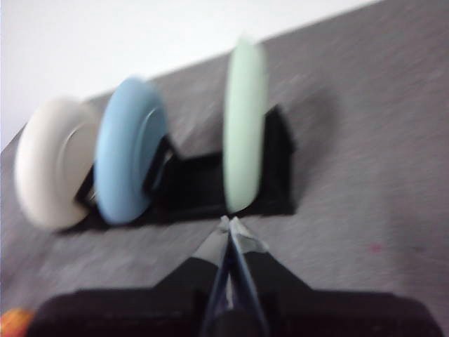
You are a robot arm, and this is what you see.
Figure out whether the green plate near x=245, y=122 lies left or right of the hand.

right

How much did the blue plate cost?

I can't tell the blue plate's price from this photo.

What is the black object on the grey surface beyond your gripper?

A rack holding plates

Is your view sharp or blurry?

Rather blurry

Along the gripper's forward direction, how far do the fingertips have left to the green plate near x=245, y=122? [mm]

around 158 mm

